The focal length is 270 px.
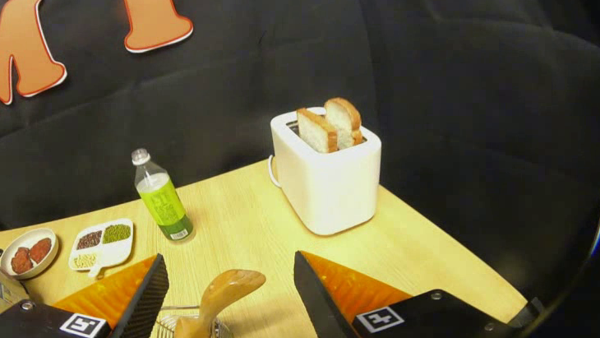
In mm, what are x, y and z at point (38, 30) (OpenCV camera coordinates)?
(-554, -346, 277)

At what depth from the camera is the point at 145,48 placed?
0.444m

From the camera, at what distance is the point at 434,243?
0.375 m

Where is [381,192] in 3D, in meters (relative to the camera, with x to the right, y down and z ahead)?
(0.163, 0.055, 0.501)

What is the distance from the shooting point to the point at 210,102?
1.899 ft

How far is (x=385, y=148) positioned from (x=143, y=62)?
70.8 cm

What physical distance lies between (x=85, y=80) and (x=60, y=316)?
0.605 meters

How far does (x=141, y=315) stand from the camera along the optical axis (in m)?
0.084

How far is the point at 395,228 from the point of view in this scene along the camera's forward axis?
42.2 centimetres

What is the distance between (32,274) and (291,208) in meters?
0.608

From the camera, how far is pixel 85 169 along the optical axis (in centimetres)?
50.8

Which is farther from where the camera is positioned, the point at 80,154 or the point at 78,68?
the point at 80,154

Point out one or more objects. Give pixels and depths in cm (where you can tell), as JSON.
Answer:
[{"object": "wooden spoon", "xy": [214, 312]}, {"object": "pale wooden table", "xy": [436, 267]}, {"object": "toaster", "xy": [325, 176], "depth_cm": 34.8}, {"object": "bottle", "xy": [161, 197], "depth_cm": 38.0}]

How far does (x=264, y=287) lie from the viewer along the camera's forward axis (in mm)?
351

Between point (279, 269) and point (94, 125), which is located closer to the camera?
point (279, 269)

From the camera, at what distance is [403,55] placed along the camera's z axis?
0.582 metres

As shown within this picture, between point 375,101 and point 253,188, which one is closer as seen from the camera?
point 253,188

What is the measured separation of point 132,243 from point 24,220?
0.510 metres
